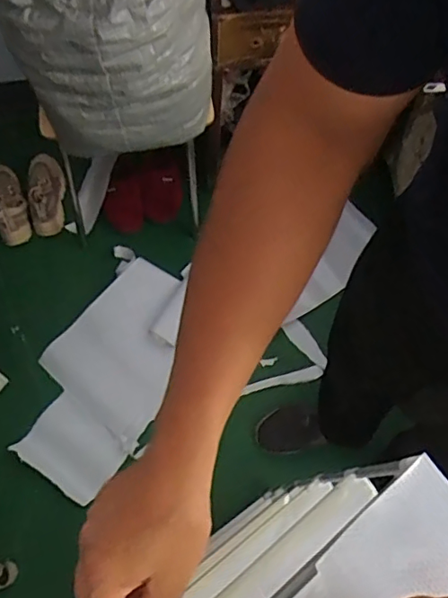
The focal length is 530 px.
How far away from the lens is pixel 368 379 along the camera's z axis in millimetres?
1084

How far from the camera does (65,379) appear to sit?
4.354ft

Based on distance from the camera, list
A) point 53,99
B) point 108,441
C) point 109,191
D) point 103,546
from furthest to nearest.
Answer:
point 109,191, point 108,441, point 53,99, point 103,546

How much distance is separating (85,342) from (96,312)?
83mm

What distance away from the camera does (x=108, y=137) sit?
1.03 meters

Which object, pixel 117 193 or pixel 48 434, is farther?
pixel 117 193

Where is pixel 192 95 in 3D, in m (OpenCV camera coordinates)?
(-0.064, -0.409, 1.026)

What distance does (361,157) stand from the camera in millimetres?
349

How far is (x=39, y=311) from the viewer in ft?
4.90

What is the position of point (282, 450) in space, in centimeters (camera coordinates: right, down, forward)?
(13.7, 35.8, 129.2)

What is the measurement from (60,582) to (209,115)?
117.3cm

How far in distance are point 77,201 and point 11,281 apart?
11.65 inches

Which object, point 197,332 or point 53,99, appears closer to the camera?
point 197,332

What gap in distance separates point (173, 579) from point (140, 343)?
1.05 m

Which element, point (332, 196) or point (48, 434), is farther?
point (48, 434)

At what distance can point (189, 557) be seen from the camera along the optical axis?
36.0cm

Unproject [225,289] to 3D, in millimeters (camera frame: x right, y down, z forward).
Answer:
(1, -7, 351)

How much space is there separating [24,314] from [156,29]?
3.001ft

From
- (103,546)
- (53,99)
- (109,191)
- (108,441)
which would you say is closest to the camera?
(103,546)

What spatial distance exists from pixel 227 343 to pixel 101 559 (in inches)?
6.31

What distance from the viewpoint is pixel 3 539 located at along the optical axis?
133.0 cm

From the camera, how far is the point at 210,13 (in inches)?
39.03

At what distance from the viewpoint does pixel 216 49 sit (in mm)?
1063
